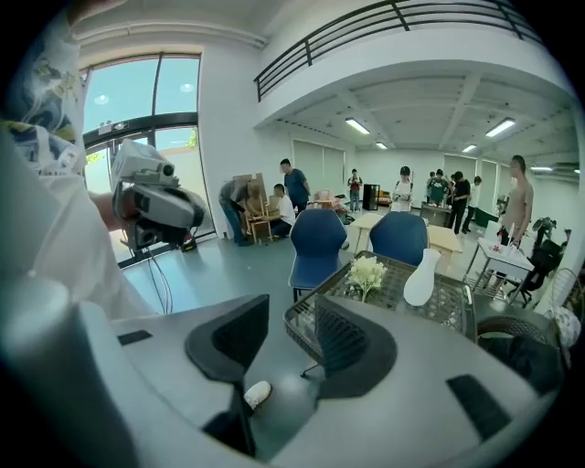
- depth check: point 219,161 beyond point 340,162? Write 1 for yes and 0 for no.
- 0
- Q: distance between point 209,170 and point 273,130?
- The distance is about 1.88 metres.
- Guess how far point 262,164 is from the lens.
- The camera is 3.11 metres from point 262,164.
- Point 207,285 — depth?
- It's 1.54 metres away.
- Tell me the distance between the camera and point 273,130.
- Somewhere near 3.03 metres.
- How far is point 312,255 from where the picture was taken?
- Point 312,255 sits about 1.20 metres away.
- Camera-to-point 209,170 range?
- Looks like 2.44 metres.
